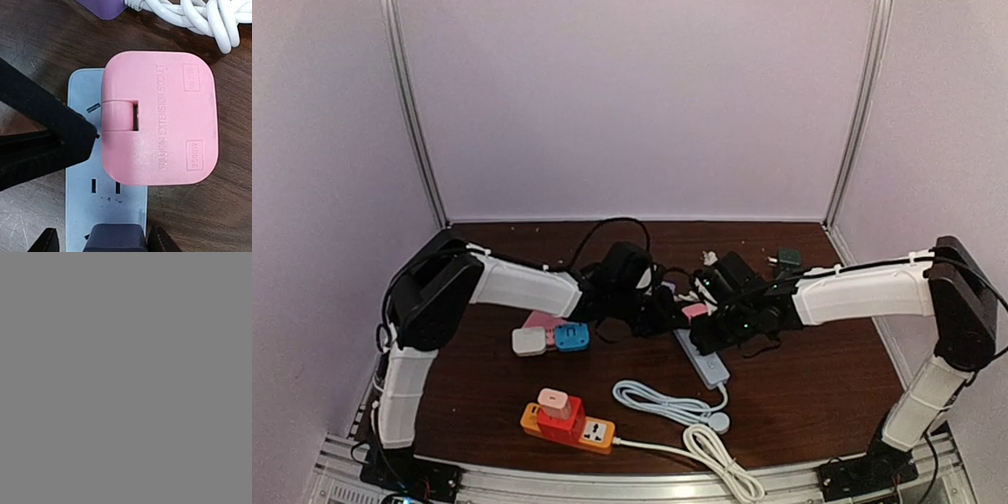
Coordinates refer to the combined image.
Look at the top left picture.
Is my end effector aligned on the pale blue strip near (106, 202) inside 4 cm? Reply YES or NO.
YES.
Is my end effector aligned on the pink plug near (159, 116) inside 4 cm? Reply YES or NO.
NO.
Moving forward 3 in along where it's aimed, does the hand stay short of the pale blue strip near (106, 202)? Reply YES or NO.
NO.
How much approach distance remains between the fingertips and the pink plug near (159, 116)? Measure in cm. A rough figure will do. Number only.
3
